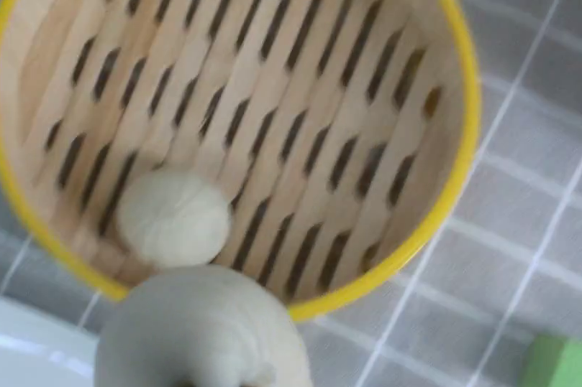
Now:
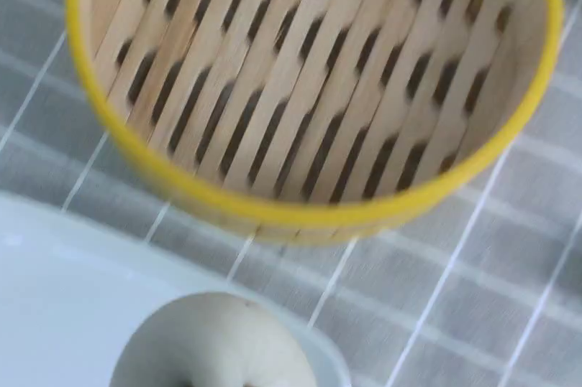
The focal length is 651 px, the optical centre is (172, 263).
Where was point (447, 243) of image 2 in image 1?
[376, 328]
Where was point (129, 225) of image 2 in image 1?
[65, 306]
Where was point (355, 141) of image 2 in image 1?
[279, 232]
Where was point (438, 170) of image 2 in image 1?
[363, 260]
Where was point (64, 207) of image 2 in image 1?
[1, 289]
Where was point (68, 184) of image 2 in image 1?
[7, 261]
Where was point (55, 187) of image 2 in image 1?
out of view
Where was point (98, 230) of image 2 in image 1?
[35, 309]
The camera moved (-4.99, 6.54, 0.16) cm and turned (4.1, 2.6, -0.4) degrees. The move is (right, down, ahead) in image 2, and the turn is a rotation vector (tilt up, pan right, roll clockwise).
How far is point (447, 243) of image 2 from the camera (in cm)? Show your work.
Match in image 1: (376, 328)
Lens distortion: small
With the camera's turn undone = (376, 328) rotated by (-4.1, -2.6, 0.4) degrees = (345, 376)
Disparity in y = 376 - 243 = 133 px
Pixels from centre = 376 - 263 = 113 px
Depth = (focal length * move down - pixels from centre * move ahead) / disparity = (651 * 6.54 - 113 * 0.16) / 133 = (4257.54 - 18.08) / 133 = 4239.46 / 133 = 31.9 cm
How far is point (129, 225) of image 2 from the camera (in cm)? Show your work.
Match in image 1: (65, 306)
Lens distortion: small
With the camera's turn undone = (65, 306) rotated by (-4.1, -2.6, 0.4) degrees = (33, 353)
Disparity in y = 353 - 225 = 128 px
Pixels from centre = 353 - 263 = 90 px
Depth = (focal length * move down - pixels from centre * move ahead) / disparity = (651 * 6.54 - 90 * 0.16) / 128 = (4257.54 - 14.4) / 128 = 4243.14 / 128 = 33.1 cm
